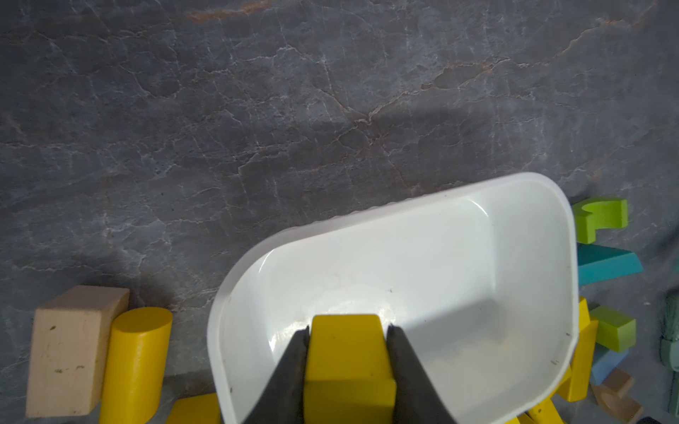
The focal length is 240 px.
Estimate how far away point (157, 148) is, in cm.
15.7
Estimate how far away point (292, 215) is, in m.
0.18
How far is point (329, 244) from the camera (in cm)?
19.1
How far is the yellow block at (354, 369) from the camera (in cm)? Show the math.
True span: about 2.6 cm
Endpoints: (305, 369), (391, 369)
Span in the image = 391 - 305 = 86 px
Distance from the camera = focal length * true span / span in the image = 240 * 2.6 / 86 = 7.3 cm
